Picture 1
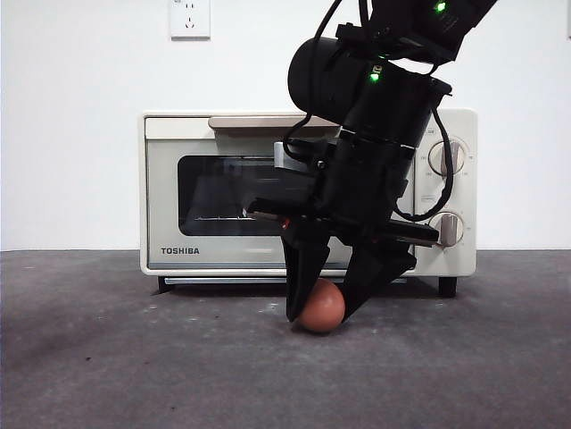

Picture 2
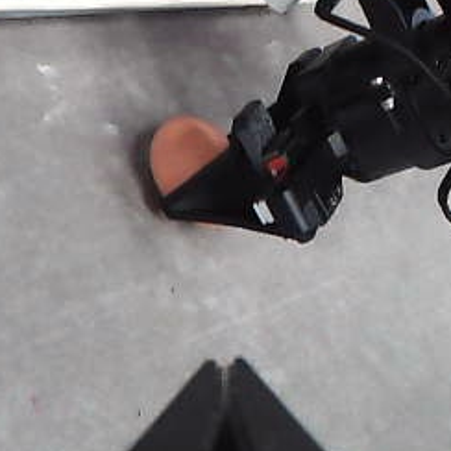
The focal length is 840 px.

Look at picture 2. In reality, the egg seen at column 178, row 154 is 3.9 cm wide.
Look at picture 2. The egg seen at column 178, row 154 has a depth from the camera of 40.7 cm.
